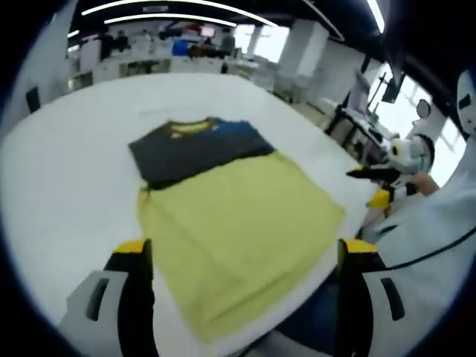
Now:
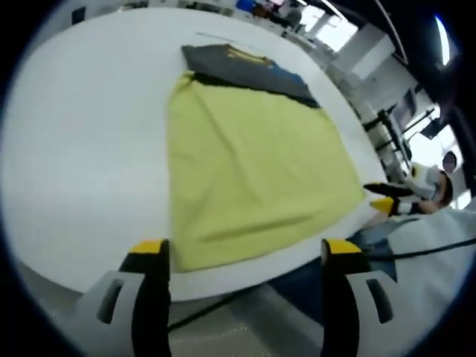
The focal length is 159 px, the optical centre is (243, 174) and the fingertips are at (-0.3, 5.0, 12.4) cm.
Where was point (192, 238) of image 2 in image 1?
[205, 322]
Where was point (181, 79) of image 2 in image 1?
[141, 194]
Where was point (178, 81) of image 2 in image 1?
[138, 197]
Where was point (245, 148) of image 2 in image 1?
[216, 241]
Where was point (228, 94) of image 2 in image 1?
[185, 188]
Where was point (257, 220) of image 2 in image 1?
[249, 292]
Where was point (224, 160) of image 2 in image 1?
[203, 260]
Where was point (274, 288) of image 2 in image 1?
[282, 333]
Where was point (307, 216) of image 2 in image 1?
[289, 272]
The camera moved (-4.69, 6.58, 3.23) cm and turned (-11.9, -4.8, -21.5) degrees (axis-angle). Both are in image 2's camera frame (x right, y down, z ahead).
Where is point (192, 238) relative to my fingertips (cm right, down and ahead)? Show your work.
Match in image 1: (205, 322)
Lens distortion: too large to triangulate
Depth by eye ≈ 12.6 cm
Right of the camera ≈ -4.5 cm
Down from the camera ≈ 5.6 cm
Offset = (right, down, depth) - fingertips = (-4.5, 5.6, 12.6) - (-0.3, 5.0, 12.4) = (-4.2, 0.6, 0.2) cm
Would closing now pinch that exact spot? maybe
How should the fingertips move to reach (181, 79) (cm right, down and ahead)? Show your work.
Match in image 1: (141, 194)
Lens distortion: too large to triangulate
Depth by eye ≈ 18.6 cm
Right of the camera ≈ -8.9 cm
Down from the camera ≈ -13.6 cm
Offset = (right, down, depth) - fingertips = (-8.9, -13.6, 18.6) - (-0.3, 5.0, 12.4) = (-8.6, -18.6, 6.2) cm
Would closing now pinch that exact spot? no
